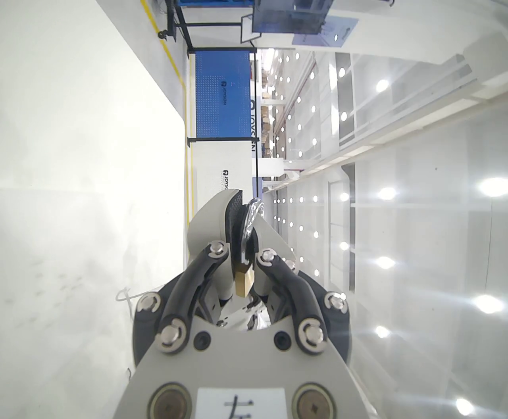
### will need to grip the blue perforated panel at (222, 98), how wide is it
A rough figure will do.
approximately 0.8 meters

### In this picture, how far from the camera is the blue perforated panel at (222, 98)? A rough figure will do.
approximately 2.6 meters

### Before I go further, how long is the blue perforated panel at (222, 98)? A rough figure will do.
approximately 1.2 meters

